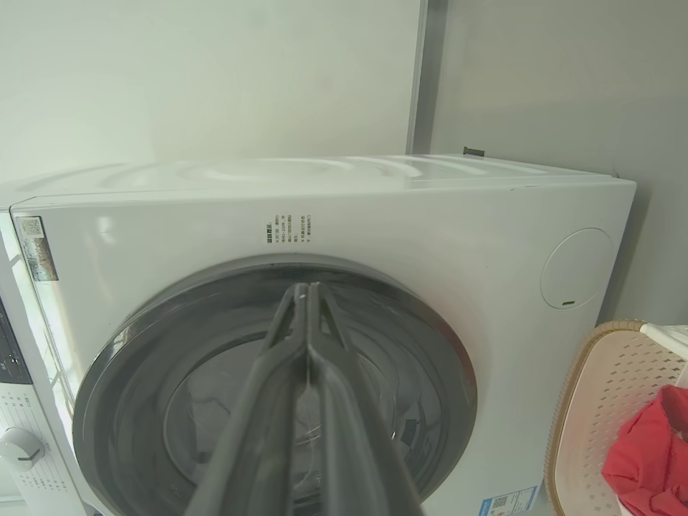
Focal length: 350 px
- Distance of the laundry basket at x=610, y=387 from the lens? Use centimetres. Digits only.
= 39.9
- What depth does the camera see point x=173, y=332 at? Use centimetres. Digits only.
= 35.6
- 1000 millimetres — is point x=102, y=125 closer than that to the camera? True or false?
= true
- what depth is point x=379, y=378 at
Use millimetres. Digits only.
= 426
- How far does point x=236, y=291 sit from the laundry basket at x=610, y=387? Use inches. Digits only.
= 16.9
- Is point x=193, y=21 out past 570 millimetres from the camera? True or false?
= true
